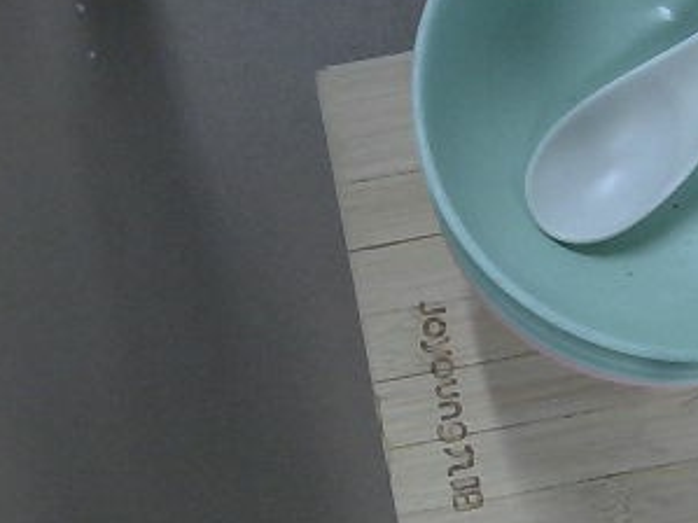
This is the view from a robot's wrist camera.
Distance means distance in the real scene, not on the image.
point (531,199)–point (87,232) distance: 16.8cm
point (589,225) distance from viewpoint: 29.4cm
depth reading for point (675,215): 29.9cm
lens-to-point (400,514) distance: 35.1cm
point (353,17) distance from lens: 39.1cm
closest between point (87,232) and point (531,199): point (531,199)
